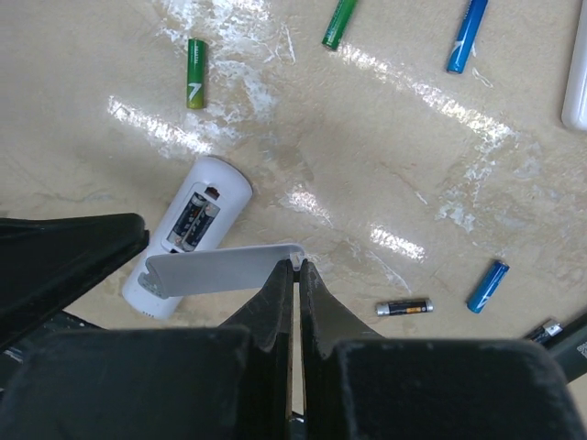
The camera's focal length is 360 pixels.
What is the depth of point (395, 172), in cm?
25.1
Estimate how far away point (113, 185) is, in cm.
27.4
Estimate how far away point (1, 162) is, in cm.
27.7
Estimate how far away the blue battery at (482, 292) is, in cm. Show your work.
Physical span ~ 4.2 cm
Opposite edges: (471, 310), (503, 263)
Span in pixels = sqrt((503 - 471)**2 + (310 - 263)**2) = 57 px
Depth = focal length * physical span / span in pixels = 360 * 4.2 / 57 = 26.5 cm
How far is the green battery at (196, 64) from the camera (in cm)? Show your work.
Physical span ~ 4.2 cm
Opposite edges: (195, 108), (197, 40)
Span in pixels = sqrt((197 - 195)**2 + (108 - 40)**2) = 68 px
Depth = focal length * physical span / span in pixels = 360 * 4.2 / 68 = 22.2 cm
